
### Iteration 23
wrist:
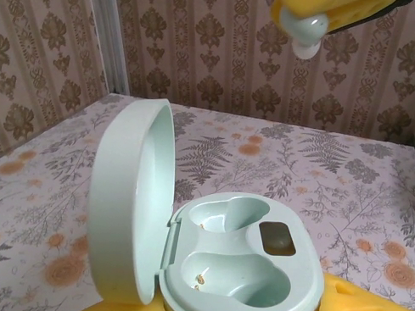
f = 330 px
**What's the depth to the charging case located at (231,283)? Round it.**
8 centimetres

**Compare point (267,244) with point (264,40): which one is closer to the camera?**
Point (267,244)

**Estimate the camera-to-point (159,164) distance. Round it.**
10 centimetres


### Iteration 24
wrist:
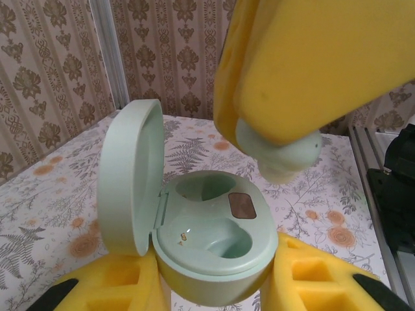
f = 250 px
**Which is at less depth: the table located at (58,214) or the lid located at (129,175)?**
The lid

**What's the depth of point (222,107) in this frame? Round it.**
7 centimetres

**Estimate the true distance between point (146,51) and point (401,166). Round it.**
71 centimetres


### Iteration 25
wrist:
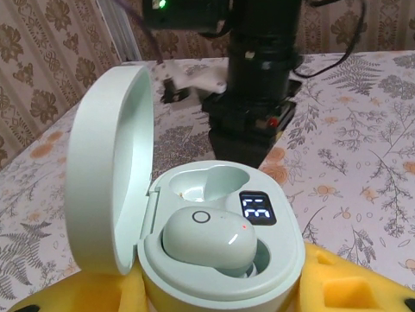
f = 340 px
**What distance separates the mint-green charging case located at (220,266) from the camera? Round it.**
7 centimetres


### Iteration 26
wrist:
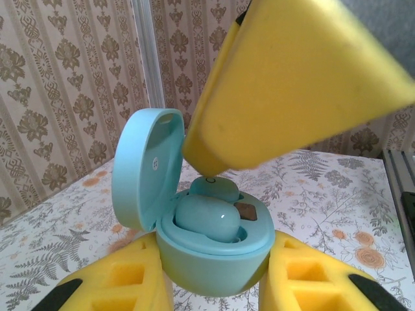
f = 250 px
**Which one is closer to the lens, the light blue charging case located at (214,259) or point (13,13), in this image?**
The light blue charging case located at (214,259)

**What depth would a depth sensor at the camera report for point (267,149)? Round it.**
6 centimetres

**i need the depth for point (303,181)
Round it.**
58 centimetres

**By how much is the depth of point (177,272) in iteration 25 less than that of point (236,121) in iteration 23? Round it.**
65 centimetres

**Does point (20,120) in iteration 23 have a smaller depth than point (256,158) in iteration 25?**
No

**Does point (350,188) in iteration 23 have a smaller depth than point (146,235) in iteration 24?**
No

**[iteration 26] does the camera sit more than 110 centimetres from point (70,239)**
No

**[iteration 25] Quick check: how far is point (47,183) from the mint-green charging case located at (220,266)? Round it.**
51 centimetres

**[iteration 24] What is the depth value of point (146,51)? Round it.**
77 centimetres

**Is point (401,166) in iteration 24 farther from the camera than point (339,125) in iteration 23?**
No

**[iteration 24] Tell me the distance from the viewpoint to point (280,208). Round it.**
45 centimetres

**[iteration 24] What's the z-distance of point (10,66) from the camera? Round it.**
54 centimetres

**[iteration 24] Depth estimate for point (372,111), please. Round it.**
66 centimetres

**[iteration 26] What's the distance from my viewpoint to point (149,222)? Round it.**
8 centimetres

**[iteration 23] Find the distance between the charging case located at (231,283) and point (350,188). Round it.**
49 centimetres

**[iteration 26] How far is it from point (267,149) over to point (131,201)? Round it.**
4 centimetres

